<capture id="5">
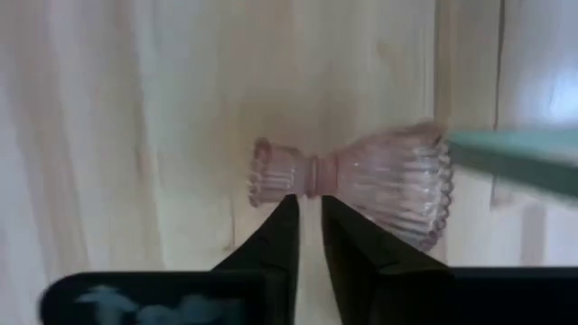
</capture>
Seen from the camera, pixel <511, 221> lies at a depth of 20 cm.
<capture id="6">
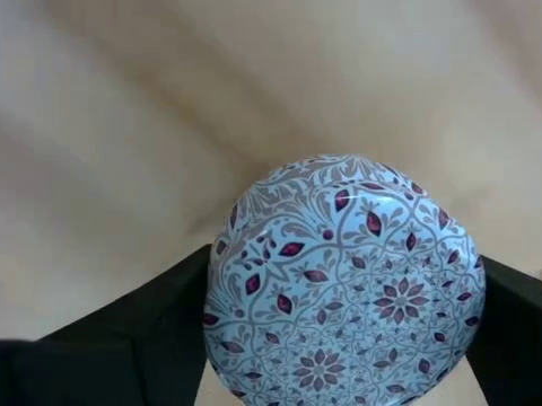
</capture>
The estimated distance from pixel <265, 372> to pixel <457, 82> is 9 cm.
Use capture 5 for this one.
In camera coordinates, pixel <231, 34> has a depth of 17 cm.
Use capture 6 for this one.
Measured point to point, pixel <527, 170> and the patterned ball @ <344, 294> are 9 cm apart.
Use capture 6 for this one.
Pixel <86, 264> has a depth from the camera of 13 cm.
